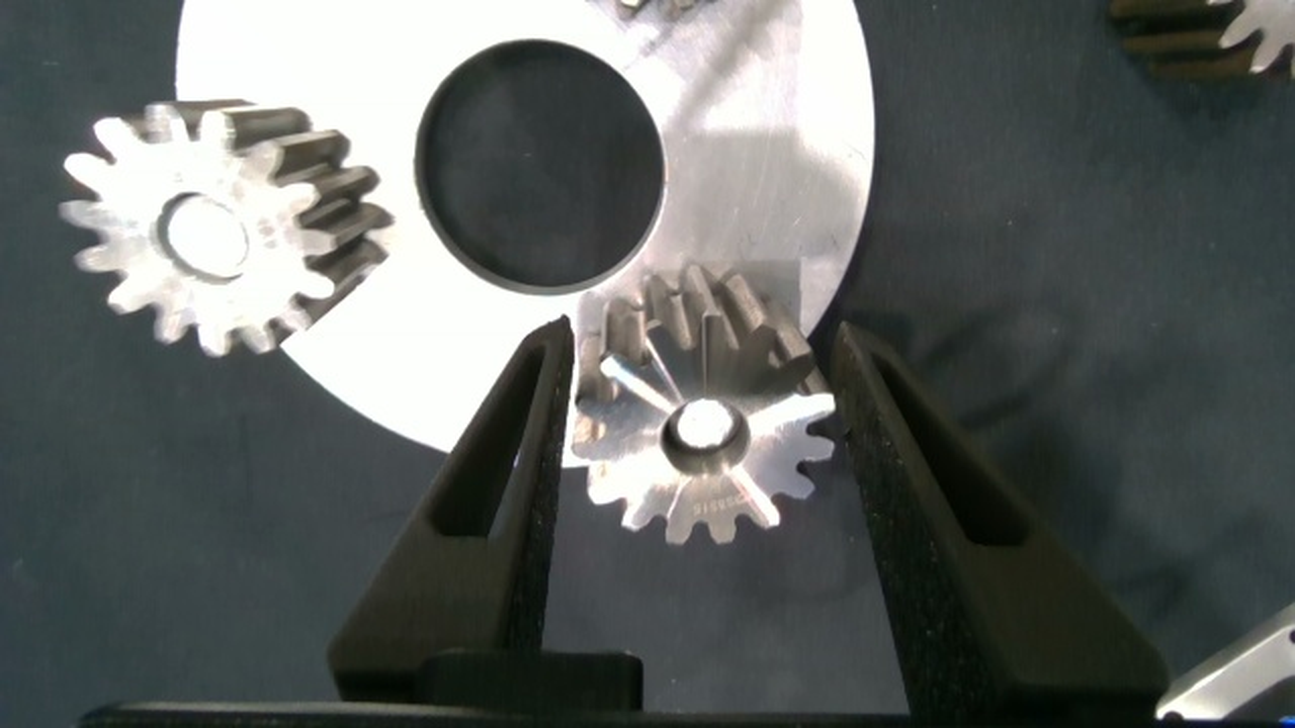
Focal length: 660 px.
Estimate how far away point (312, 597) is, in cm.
18.2
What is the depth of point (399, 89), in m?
0.125
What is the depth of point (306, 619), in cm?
18.5
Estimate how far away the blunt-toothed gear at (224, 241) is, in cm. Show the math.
Real size ≈ 4.2 cm
Edges: (224, 102), (224, 352)
Size in pixels = 352 - 102 = 250 px
Distance = focal length · real size / size in pixels = 660 · 4.2 / 250 = 11.1 cm
